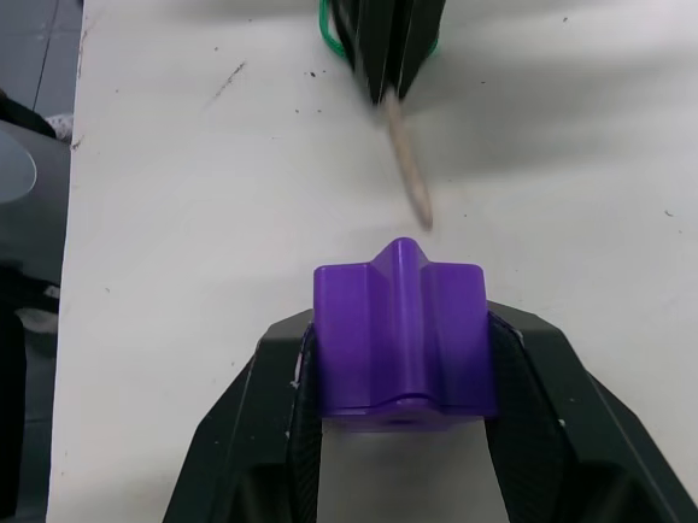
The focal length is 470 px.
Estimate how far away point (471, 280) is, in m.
0.087
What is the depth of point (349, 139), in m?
0.128
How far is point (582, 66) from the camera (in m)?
0.137
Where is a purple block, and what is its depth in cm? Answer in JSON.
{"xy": [402, 329], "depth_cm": 7.7}
